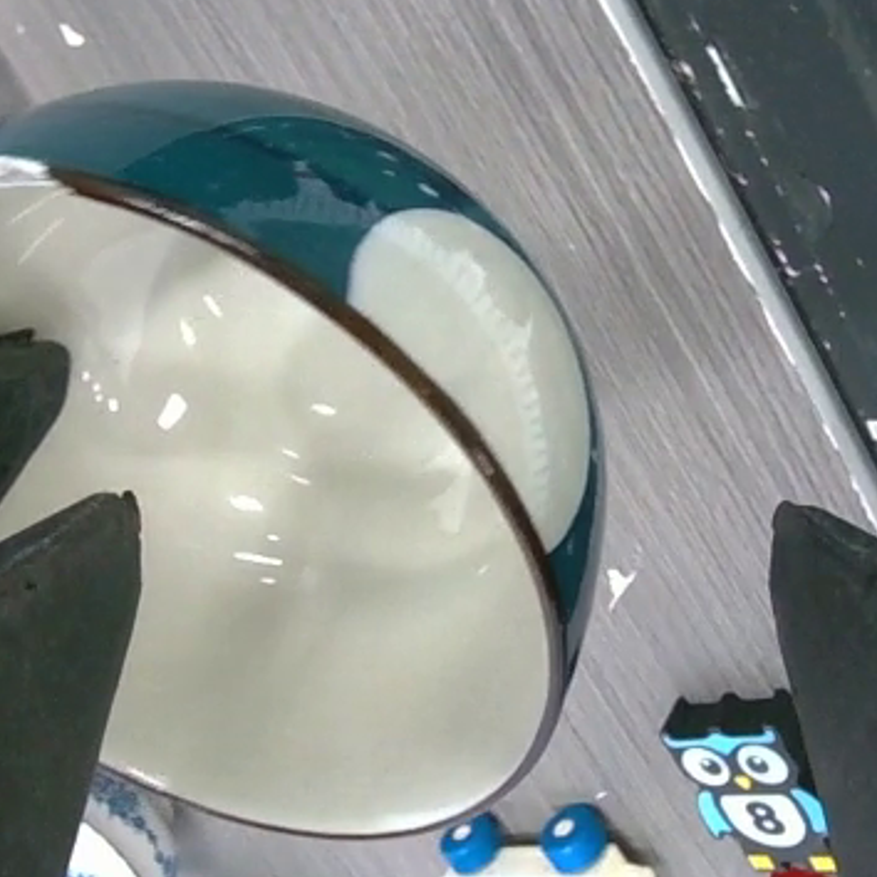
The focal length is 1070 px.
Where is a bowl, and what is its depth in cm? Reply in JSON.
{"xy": [335, 407], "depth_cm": 18.0}
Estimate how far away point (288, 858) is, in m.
0.631
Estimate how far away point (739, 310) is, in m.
0.307
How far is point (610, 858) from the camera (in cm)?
44.5
